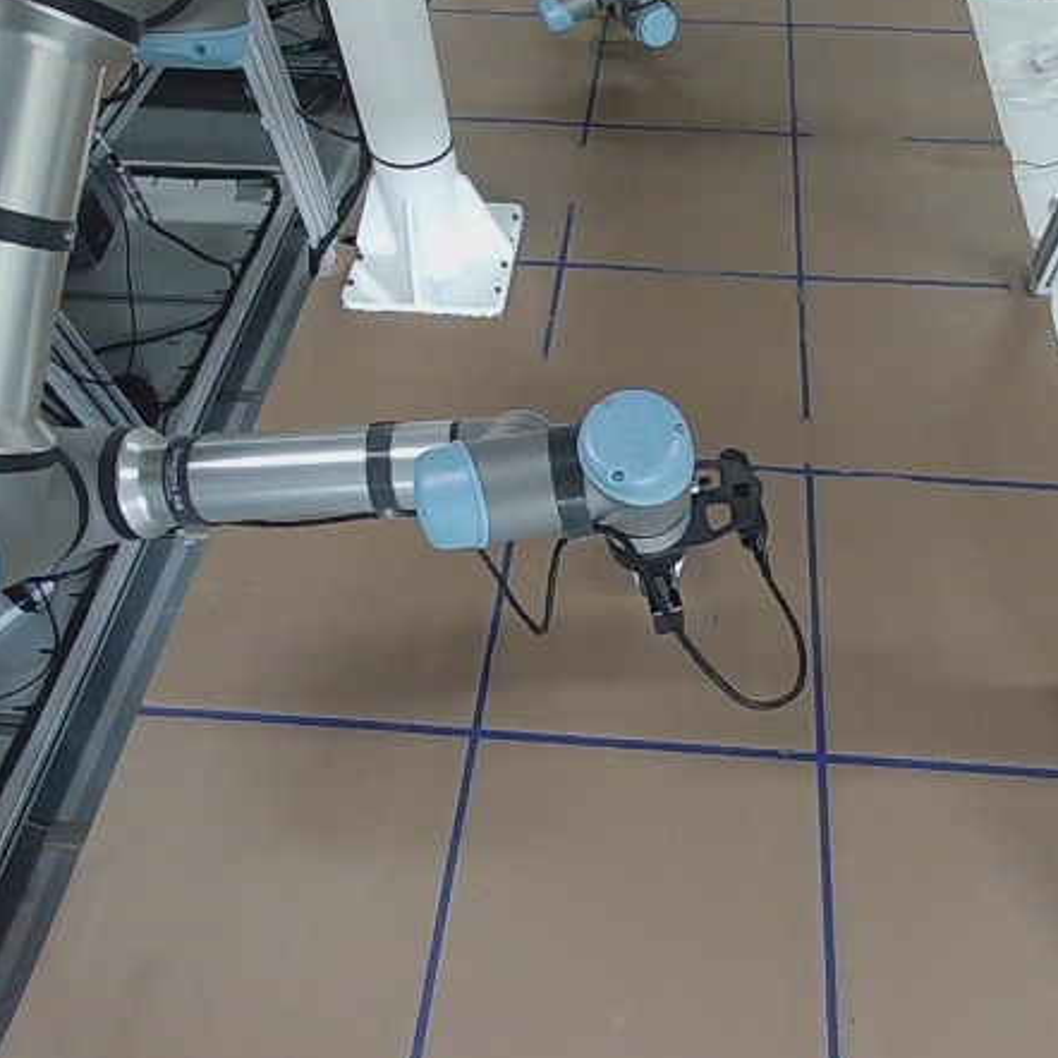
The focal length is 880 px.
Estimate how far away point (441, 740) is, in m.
1.020
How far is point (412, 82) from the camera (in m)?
1.180
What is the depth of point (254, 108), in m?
1.254
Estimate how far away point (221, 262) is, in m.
2.539
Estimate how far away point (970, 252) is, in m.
1.505
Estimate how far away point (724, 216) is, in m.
1.564
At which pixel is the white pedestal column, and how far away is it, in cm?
(424, 240), 137.1 cm
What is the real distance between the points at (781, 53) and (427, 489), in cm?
163.8
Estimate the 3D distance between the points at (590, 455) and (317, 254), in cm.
107.3
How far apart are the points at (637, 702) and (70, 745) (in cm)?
145.2
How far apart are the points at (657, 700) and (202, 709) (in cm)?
53.8
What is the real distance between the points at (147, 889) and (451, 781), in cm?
32.8
